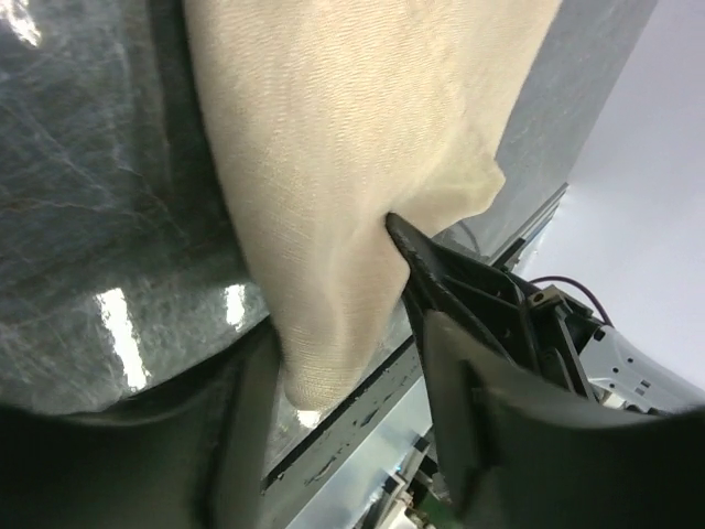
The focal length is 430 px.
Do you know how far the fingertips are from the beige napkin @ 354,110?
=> Something like 0.070 m.
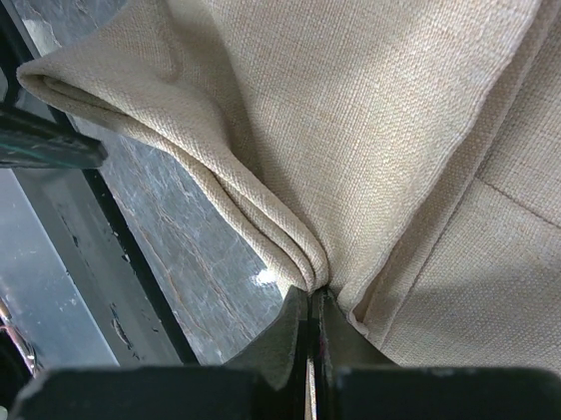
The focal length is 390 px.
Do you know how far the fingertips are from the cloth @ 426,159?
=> Something like 0.071 m.
